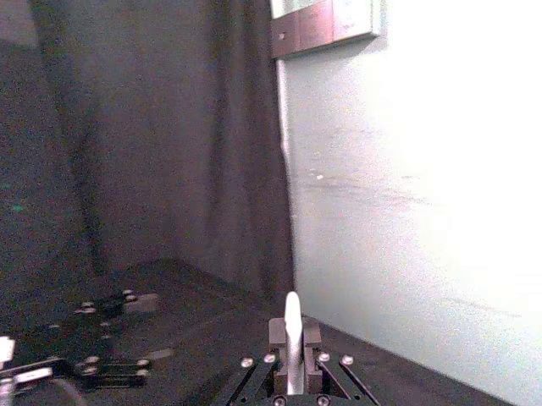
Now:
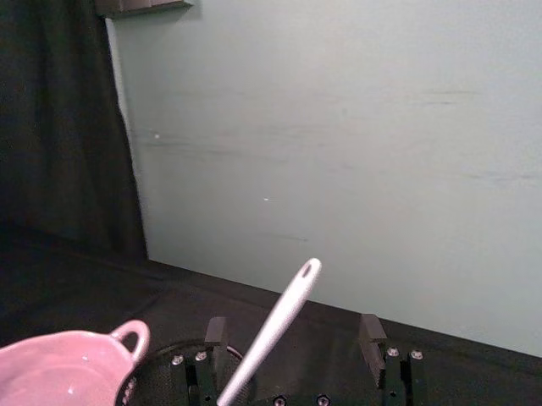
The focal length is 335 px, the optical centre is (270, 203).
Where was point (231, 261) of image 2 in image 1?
[398, 324]
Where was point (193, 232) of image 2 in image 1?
[352, 283]
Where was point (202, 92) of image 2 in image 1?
[379, 130]
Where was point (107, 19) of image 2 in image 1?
[280, 60]
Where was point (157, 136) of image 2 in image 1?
[319, 177]
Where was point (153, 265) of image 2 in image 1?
[340, 334]
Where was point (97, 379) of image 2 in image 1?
out of view
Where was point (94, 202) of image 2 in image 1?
[250, 243]
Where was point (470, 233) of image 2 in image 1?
out of view
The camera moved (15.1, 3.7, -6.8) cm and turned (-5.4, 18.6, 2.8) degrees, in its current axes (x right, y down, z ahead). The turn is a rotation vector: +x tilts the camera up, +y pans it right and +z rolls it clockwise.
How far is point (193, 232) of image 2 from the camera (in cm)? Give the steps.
Same point in image 1: (352, 283)
Lens distortion: small
Corrected for the turn = (352, 283) rotated by (5.4, -18.6, -2.8) degrees = (244, 247)
Shift in x = 244 - 193 = 51 px
Pixels from centre = 244 - 270 = -26 px
Depth = (focal length * move right - pixels from centre * move ahead) / shift = (335 * 15.1 - (-26) * (-6.8)) / 51 = (5058.5 - 176.8) / 51 = 4881.7 / 51 = 95.7 cm
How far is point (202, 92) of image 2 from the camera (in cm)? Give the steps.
Same point in image 1: (379, 130)
Lens distortion: small
Corrected for the turn = (379, 130) rotated by (5.4, -18.6, -2.8) degrees = (264, 98)
Shift in x = 264 - 202 = 62 px
Pixels from centre = 264 - 270 = -6 px
Depth = (focal length * move right - pixels from centre * move ahead) / shift = (335 * 15.1 - (-6) * (-6.8)) / 62 = (5058.5 - 40.8) / 62 = 5017.7 / 62 = 80.9 cm
